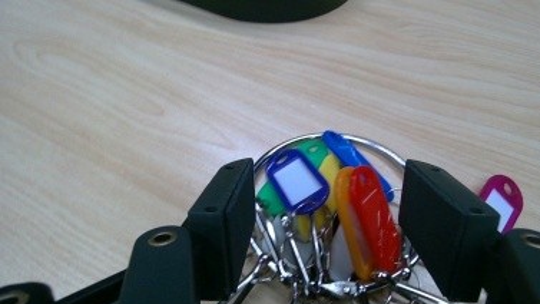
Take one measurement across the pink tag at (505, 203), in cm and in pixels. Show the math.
True span ≈ 2.3 cm
Edge pixels: (491, 177), (515, 221)
Apparent span = √((515 - 491)² + (221 - 177)²) = 50 px
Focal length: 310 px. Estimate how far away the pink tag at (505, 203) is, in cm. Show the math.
Distance from the camera = focal length × true span / apparent span = 310 × 2.3 / 50 = 14.3 cm
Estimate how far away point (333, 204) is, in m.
0.131
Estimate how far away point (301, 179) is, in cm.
13.9
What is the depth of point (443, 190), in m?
0.081
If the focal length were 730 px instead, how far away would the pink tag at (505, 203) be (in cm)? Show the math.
Distance from the camera = focal length × true span / apparent span = 730 × 2.3 / 50 = 33.6 cm
